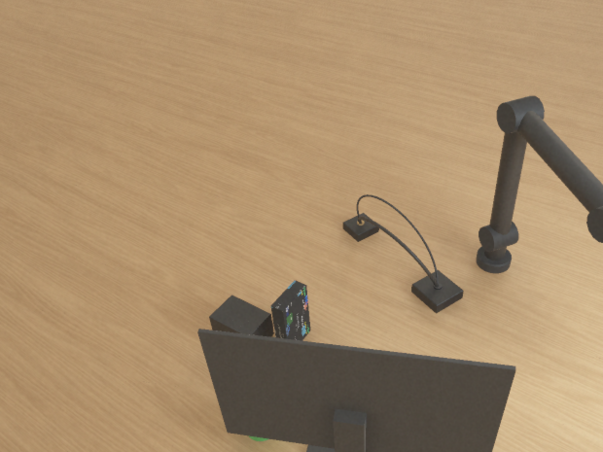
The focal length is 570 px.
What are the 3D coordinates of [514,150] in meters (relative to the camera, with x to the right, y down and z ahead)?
(0.526, -0.187, 1.381)

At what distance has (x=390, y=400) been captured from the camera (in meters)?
0.950

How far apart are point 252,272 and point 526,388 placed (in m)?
0.817

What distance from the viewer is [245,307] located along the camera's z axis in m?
1.474

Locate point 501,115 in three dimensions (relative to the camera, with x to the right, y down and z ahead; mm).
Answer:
(483, -268, 1357)

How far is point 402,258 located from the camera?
1.693 metres

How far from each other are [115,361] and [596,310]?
1.277 m

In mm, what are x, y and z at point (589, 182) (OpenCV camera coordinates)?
(608, -92, 1173)

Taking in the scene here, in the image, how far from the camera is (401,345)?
1.440 m

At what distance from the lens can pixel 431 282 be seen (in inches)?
61.36

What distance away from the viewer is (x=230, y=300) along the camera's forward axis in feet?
4.910

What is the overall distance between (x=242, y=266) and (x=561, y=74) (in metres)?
1.801

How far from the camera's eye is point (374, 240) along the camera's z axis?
69.42 inches

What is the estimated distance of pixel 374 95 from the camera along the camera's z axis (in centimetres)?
251.5

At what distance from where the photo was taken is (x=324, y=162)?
2.125 meters

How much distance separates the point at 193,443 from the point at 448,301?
0.746 m

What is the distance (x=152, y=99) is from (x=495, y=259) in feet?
5.713
